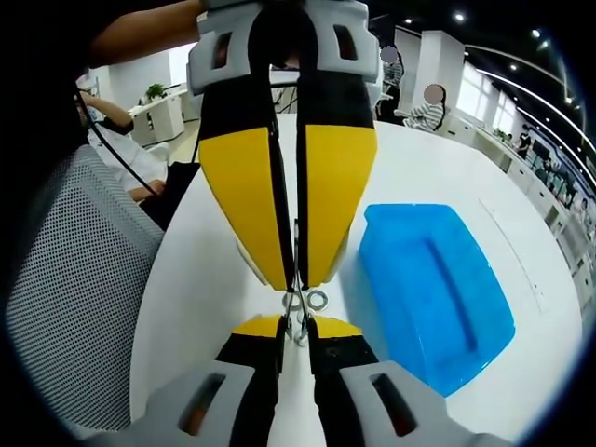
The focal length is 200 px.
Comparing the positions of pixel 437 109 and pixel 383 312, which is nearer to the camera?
pixel 383 312

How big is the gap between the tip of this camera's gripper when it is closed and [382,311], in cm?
7.0

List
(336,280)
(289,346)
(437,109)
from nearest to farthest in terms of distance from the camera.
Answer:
1. (289,346)
2. (336,280)
3. (437,109)

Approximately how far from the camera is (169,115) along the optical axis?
7.186 ft

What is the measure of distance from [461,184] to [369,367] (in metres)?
0.473

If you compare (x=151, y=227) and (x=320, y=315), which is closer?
(x=320, y=315)

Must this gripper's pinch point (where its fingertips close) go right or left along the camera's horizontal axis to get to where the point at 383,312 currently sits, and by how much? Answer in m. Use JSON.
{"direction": "right", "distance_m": 0.066}

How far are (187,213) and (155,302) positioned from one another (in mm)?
125

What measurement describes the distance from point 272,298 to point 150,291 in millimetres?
128

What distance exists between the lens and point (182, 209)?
0.773ft

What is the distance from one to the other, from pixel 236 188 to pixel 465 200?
1.398 feet

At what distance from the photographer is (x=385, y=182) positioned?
29.8 centimetres

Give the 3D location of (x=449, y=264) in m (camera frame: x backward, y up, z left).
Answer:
(-0.176, -0.043, -0.173)

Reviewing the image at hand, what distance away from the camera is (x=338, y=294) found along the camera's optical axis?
166 mm

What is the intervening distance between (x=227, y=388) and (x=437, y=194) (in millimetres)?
386

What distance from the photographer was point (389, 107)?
70.94 inches

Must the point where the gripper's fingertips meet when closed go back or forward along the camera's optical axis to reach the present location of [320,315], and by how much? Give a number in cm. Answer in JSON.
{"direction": "forward", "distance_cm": 2.6}

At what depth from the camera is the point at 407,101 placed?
306.2 cm

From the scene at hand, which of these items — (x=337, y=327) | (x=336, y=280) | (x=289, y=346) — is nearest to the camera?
(x=337, y=327)

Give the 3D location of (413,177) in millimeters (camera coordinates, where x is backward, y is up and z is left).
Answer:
(-323, 97, -220)

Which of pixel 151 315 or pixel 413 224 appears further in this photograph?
pixel 413 224

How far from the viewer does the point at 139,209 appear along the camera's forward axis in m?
0.178

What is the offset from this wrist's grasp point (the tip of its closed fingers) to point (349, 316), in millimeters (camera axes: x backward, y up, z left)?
(-26, -13, -39)

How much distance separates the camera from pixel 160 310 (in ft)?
0.458

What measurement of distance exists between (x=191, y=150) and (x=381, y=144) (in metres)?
2.406

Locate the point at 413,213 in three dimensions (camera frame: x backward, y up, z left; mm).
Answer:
(-178, 15, -118)

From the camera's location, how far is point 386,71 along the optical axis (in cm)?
146.2
